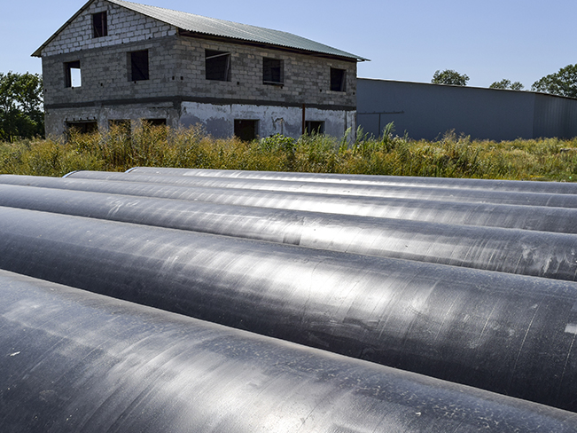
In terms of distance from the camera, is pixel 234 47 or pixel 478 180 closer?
pixel 478 180

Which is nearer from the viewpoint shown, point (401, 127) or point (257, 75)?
point (257, 75)

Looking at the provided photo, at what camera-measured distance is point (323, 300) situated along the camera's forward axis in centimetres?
174

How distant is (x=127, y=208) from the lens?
3459mm

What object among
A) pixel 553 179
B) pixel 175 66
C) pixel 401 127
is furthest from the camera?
pixel 401 127

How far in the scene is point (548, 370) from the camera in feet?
4.60

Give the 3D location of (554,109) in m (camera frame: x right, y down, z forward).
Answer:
(18.33, -7.37, 35.91)

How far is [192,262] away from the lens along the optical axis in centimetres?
209

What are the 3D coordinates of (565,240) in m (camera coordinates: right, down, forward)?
(1.19, 0.11, 2.24)

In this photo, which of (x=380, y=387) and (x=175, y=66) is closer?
(x=380, y=387)

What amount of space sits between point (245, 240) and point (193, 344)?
106cm

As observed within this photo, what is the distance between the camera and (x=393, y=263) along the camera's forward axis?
1.92m

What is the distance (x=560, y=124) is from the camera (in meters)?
37.2

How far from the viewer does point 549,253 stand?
218cm

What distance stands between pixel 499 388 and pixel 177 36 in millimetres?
16727

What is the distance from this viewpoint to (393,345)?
1591mm

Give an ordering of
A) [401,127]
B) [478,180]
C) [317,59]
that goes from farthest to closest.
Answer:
[401,127] → [317,59] → [478,180]

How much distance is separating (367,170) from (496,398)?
882 cm

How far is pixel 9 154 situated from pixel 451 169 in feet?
30.4

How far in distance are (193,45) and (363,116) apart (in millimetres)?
15524

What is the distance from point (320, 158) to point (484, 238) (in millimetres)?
8170

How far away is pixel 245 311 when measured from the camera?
1843mm

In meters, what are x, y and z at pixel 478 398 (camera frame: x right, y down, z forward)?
(0.40, 0.38, 1.07)
